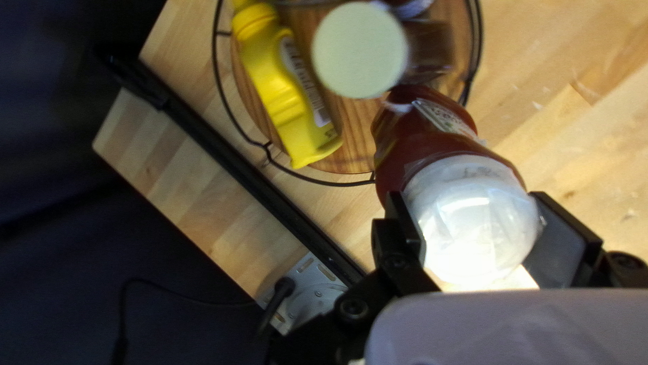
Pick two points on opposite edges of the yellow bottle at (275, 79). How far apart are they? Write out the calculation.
True size ≈ 4.3 cm
Edges: (255, 89), (302, 68)
Size in the image = √((302 − 255)² + (89 − 68)²) = 51 px
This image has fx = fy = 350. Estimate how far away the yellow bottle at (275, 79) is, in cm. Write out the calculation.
Depth = focal length × true size ÷ size in the image = 350 × 4.3 ÷ 51 = 29.5 cm
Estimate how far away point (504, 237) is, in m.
0.140
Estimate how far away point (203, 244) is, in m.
0.486
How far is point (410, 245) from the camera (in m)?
0.117
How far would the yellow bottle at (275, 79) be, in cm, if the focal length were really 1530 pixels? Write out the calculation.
Depth = focal length × true size ÷ size in the image = 1530 × 4.3 ÷ 51 = 129.0 cm
